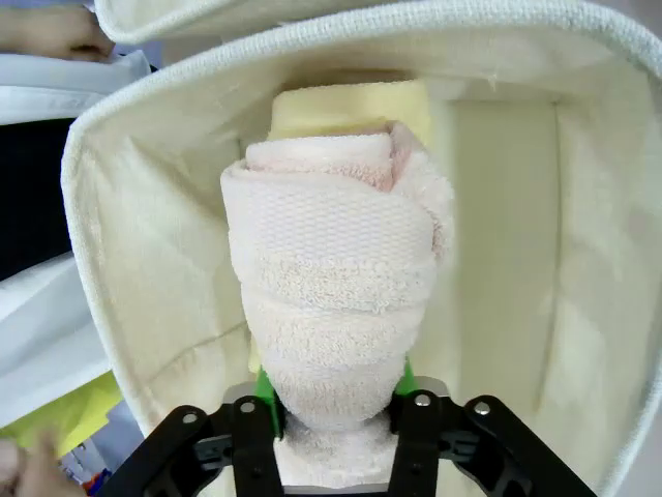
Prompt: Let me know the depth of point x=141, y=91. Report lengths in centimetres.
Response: 10.5 cm

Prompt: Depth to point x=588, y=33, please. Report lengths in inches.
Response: 2.4 in

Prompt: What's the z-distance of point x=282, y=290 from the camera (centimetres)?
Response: 9.7 cm

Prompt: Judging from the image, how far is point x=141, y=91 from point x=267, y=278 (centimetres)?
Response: 7.6 cm

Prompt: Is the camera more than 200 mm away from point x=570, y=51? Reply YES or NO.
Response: NO

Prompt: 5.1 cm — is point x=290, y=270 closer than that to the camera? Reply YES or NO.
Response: NO

